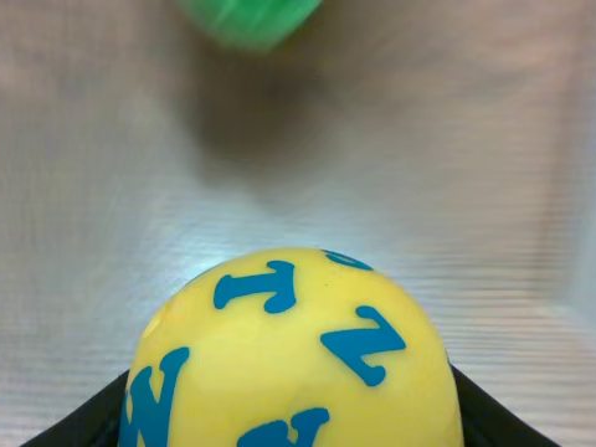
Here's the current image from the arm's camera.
Relative to the camera, the spot at pixel [281, 428] sits at a depth of 0.06 meters.
The range from the camera to the spot at pixel [292, 225] is 0.17 meters.
In this image, the depth of the spot at pixel [153, 168] is roughly 0.16 meters.
The spot at pixel [354, 134] sits 0.16 meters from the camera.
In this image, the depth of the spot at pixel [560, 157] is roughly 0.17 meters.
Between the spot at pixel [560, 157] and the spot at pixel [548, 27], the distance is 0.05 meters.
